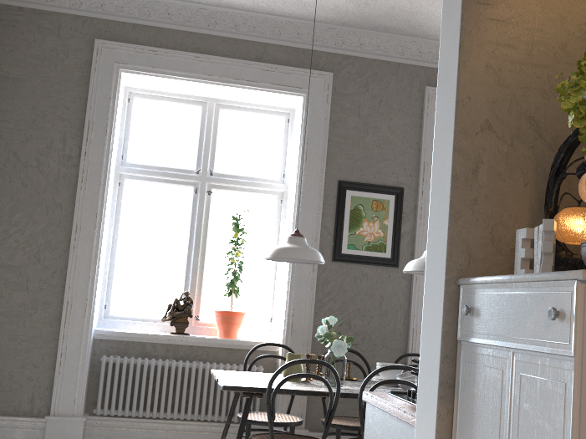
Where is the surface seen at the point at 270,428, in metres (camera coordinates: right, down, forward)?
(-0.12, 1.09, 3.85)

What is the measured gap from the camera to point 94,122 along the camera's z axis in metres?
5.32

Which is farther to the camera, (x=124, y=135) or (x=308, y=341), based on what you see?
(x=124, y=135)

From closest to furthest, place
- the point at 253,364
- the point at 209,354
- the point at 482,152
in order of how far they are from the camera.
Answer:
the point at 482,152, the point at 253,364, the point at 209,354

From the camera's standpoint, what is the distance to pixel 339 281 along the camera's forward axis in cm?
553

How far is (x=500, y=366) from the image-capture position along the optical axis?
1.82 m

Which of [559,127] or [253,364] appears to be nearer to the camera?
[559,127]

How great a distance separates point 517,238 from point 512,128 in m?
0.38

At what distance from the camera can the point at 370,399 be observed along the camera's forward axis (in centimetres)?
289

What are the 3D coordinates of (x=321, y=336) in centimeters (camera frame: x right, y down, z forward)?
(17, 70, 439)

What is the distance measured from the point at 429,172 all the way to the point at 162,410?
2.67 m

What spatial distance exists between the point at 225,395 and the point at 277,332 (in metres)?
0.63

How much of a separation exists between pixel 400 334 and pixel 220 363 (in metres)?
1.37

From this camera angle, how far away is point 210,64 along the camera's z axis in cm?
551

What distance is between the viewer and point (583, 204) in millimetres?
2227

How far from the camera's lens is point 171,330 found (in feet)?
18.5

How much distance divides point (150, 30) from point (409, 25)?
75.1 inches

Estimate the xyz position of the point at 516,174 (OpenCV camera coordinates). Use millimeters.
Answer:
(668, -135, 2200)

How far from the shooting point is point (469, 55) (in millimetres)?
2213

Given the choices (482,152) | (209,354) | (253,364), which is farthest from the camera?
(209,354)

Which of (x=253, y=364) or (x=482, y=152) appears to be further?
(x=253, y=364)

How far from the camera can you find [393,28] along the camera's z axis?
5540 millimetres

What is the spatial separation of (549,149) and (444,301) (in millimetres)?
573
